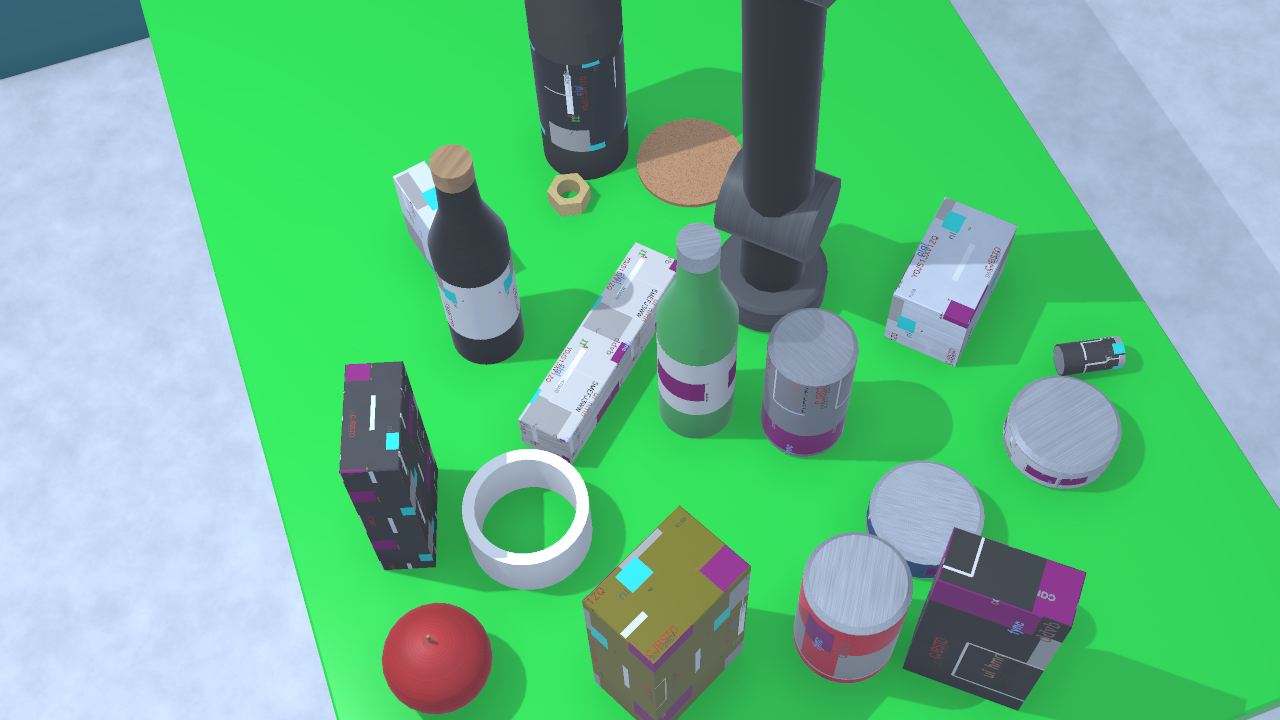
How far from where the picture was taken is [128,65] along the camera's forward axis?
95.03 inches

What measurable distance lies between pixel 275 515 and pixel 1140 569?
1242 mm

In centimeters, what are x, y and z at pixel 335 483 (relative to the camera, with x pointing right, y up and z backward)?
(-23.9, -9.7, -116.9)

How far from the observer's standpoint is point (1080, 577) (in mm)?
931

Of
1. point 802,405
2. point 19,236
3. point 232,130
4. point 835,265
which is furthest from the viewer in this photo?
point 19,236

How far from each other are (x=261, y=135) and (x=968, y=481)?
0.695 m

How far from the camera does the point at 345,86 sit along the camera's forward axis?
1.371 meters

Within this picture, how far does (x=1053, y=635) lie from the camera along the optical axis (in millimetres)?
935

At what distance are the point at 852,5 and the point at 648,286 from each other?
1.285 feet

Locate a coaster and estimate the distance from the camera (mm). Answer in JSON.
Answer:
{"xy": [686, 161], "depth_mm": 1313}

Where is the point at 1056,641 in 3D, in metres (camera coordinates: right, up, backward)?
(0.263, -0.178, -0.941)

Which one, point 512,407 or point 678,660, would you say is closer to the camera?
point 678,660

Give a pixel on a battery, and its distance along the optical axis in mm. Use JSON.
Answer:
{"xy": [1089, 355], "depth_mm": 1181}

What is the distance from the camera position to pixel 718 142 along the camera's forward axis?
1323 mm

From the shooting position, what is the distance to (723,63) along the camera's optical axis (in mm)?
1374

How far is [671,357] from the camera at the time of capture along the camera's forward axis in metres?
1.084

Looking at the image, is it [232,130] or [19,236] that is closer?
[232,130]

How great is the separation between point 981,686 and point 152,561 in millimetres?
1283

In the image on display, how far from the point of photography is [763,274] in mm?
1186
